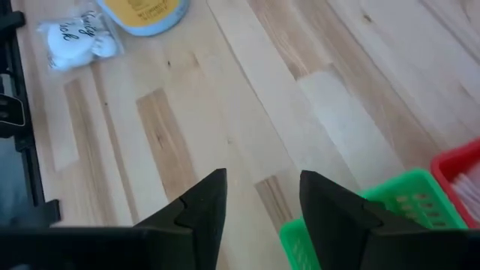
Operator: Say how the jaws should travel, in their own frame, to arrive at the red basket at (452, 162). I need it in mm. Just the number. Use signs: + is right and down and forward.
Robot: 138, 21, 56
